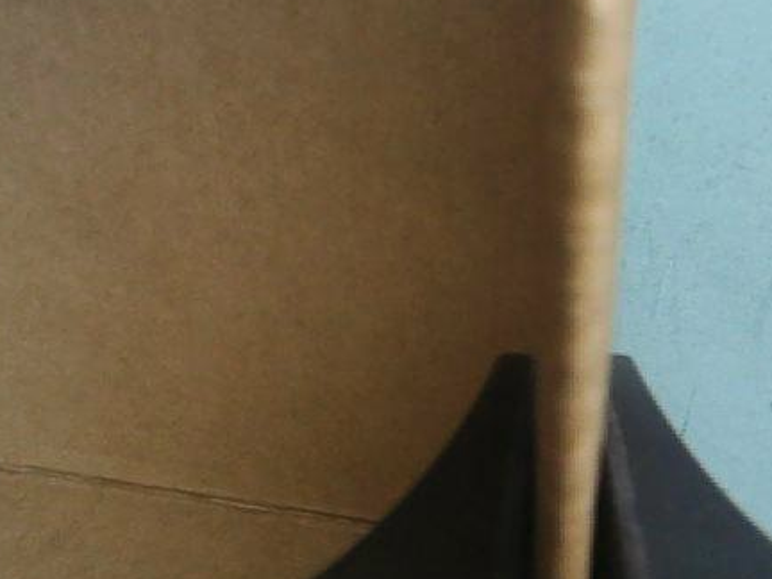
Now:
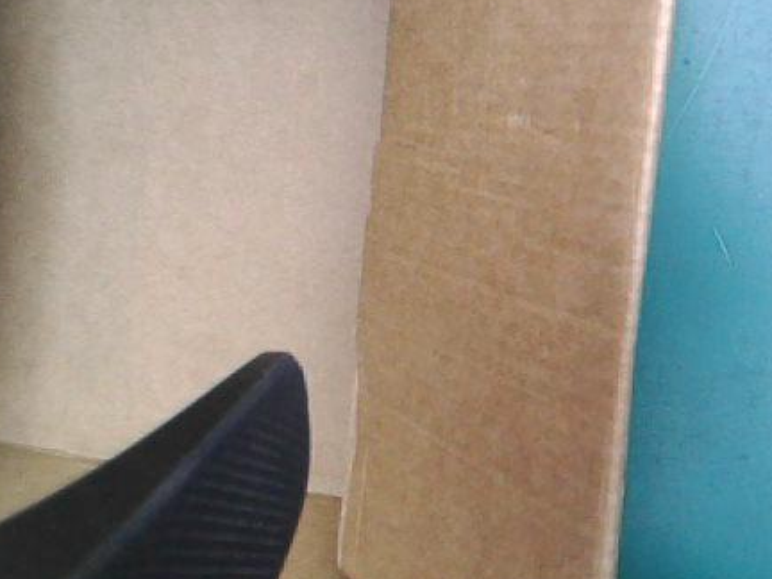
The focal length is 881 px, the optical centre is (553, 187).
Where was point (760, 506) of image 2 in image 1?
hidden
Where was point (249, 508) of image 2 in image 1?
on the gripper
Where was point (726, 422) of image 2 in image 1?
hidden
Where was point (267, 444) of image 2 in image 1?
on the gripper
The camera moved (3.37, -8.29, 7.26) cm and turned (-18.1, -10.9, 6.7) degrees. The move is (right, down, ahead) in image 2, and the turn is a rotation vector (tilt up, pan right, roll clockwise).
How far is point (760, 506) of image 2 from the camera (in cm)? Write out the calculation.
In image 1: hidden, so can't triangulate
Depth ≈ 26.9 cm
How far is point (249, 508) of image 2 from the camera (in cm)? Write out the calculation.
In image 1: it moves with the camera, so can't triangulate
Depth ≈ 10.1 cm
